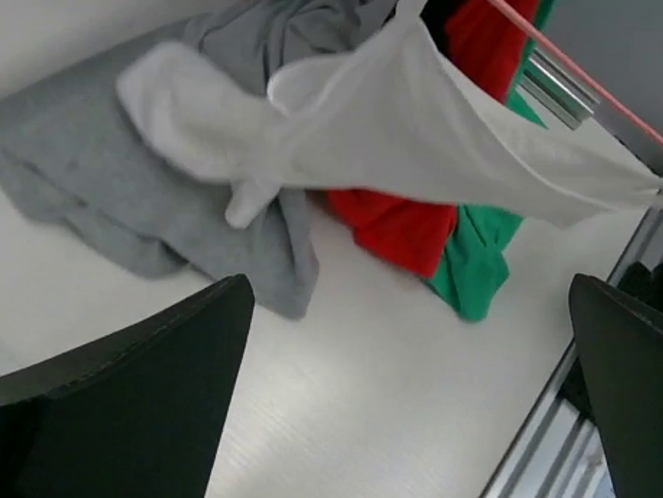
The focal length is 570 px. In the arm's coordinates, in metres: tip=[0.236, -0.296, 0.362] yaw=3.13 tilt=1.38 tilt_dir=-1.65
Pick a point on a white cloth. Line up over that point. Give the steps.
White cloth: pixel (384, 117)
Going straight down, the gripper lands at: (262, 440)
Error right in the picture: about 0.027 m
Error up in the picture: about 0.154 m
Picture right, in the arm's axes = (cos(yaw), sin(yaw)) = (cos(3.13), sin(3.13)) = (-1.000, 0.012)
Picture up, in the arm's axes = (-sin(yaw), cos(yaw)) = (-0.012, -1.000)
Move = error right * picture right + error up * picture up = 0.027 * (-1.000, 0.012) + 0.154 * (-0.012, -1.000) = (-0.029, -0.154) m
New position = tip + move = (0.236, -0.296) + (-0.029, -0.154) = (0.207, -0.450) m
Distance to move = sqrt((-0.029)^2 + (-0.154)^2) = 0.157 m
Lined up before the move (within 0.02 m)? 0.157 >= 0.02, so no
